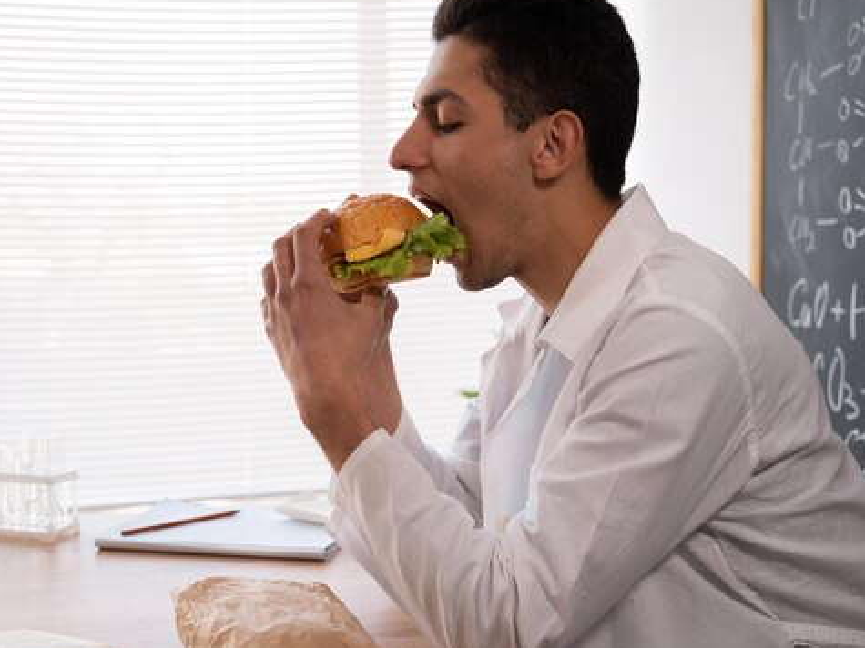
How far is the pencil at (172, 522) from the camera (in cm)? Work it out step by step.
Opposite edges: (119, 534), (239, 511)
Actual span parallel to the image plane ≈ 21.9 cm
Apparent span = sqrt((239 - 119)^2 + (534 - 511)^2) = 122 px
Focal length ≈ 1240 px
Distance from the camera = focal length * actual span / apparent span = 1240 * 21.9 / 122 = 222.6 cm
